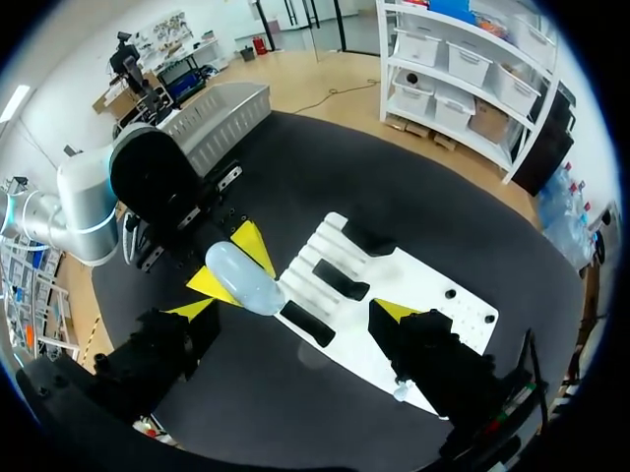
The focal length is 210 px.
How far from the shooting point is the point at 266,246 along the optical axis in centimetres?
29.1

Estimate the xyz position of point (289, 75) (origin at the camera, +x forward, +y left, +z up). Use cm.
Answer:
(214.5, 16.2, 199.3)

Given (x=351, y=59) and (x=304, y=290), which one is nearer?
(x=304, y=290)

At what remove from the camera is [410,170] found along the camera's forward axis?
0.301 meters

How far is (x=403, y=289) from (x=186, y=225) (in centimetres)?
24.2

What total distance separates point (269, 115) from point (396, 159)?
12.23 inches

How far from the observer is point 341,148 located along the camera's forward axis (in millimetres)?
347

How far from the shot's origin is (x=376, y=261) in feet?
0.803

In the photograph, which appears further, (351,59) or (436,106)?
(351,59)

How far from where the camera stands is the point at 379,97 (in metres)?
1.610

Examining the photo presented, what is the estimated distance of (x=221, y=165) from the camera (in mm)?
390

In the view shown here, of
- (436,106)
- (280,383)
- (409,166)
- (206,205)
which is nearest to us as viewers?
(206,205)

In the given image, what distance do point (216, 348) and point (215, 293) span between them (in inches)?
6.90

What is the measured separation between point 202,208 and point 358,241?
0.172m

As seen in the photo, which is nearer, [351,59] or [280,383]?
[280,383]

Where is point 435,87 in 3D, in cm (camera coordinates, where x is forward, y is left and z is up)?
(98.7, -94.5, 101.4)

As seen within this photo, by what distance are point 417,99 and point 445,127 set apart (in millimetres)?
278

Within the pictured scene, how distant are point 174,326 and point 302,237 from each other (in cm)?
23.1

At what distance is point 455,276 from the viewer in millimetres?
217

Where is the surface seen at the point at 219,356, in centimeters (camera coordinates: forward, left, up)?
(23.1, 11.5, -17.5)

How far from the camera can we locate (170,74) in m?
2.109

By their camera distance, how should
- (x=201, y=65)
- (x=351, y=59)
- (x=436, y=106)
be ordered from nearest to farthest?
(x=436, y=106) → (x=351, y=59) → (x=201, y=65)

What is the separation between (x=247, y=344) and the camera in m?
0.234
